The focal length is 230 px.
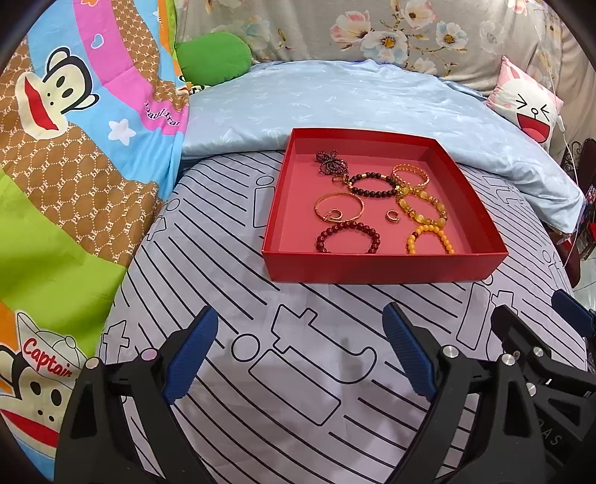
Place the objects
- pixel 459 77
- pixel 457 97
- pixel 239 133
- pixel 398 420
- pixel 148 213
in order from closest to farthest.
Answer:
pixel 398 420 → pixel 148 213 → pixel 239 133 → pixel 457 97 → pixel 459 77

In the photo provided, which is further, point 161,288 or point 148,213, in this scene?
point 148,213

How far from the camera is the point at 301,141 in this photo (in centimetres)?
33.9

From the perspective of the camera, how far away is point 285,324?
190 millimetres

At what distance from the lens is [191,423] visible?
0.431 ft

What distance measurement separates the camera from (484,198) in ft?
0.912

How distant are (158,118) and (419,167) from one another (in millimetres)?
525

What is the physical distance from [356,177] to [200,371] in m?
0.301

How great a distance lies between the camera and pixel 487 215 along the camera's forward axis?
0.625 feet

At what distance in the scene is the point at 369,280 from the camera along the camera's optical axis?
0.201 metres

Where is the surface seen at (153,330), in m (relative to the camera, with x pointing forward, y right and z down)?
(0.185, -0.145, 0.089)

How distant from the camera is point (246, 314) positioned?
0.649 ft

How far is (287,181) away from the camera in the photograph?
0.284 meters

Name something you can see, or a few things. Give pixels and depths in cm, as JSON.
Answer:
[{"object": "red box", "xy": [380, 266], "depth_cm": 18.1}]

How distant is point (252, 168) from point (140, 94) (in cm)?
35.3

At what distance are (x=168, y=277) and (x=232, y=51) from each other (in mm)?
951

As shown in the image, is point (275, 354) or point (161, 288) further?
point (161, 288)

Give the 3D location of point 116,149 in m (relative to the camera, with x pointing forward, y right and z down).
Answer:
(0.273, -0.308, -0.156)
